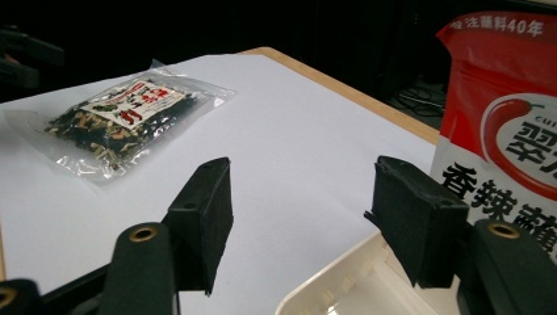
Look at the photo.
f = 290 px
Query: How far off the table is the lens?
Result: 25.7 centimeters
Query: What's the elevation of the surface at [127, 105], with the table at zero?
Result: 2.4 centimeters
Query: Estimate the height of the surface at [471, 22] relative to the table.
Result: 20.6 centimeters
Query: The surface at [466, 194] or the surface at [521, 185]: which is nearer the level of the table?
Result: the surface at [466, 194]
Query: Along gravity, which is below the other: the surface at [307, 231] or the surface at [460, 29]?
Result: the surface at [307, 231]
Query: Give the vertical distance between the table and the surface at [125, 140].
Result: 1.8 centimeters
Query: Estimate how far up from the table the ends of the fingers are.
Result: 17.9 centimeters
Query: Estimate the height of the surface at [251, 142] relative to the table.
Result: 0.0 centimeters
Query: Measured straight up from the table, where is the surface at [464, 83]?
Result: 16.7 centimeters
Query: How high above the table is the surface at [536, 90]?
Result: 18.5 centimeters
